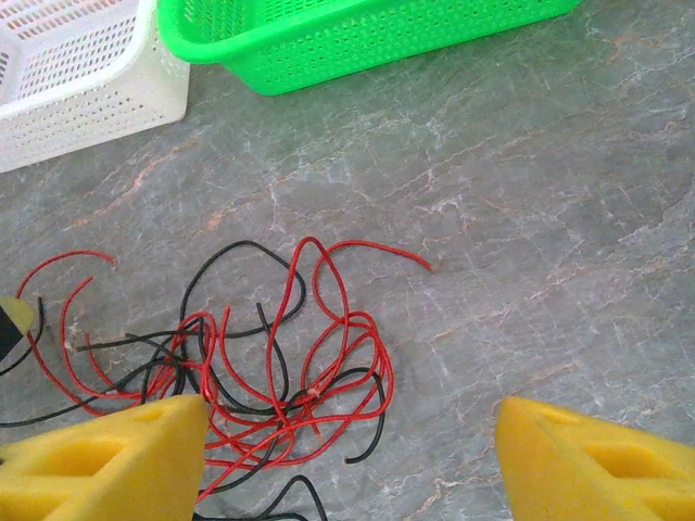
Sliding the white basket at (90, 76) straight sideways out of the frame, which way is the longer trip, right or left?
Answer:
right
Would the centre of the photo get closer to the white basket at (90, 76) if the white basket at (90, 76) were nudged slightly rightward?
Answer:
yes
